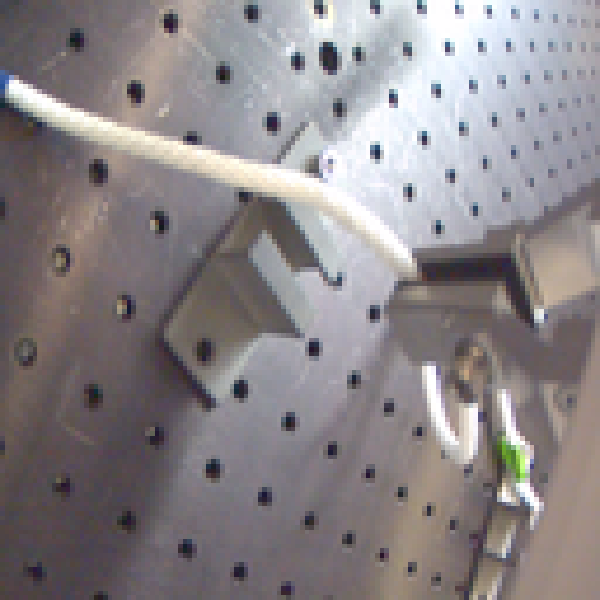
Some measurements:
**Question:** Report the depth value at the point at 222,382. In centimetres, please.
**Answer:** 17.0cm

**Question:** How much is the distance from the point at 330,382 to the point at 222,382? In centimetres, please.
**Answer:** 5.2cm

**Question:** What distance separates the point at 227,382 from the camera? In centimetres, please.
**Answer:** 17.1cm

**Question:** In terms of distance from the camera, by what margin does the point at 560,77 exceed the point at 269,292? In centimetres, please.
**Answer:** 17.4cm

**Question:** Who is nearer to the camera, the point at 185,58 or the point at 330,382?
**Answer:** the point at 185,58

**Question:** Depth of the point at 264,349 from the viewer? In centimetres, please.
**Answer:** 18.5cm

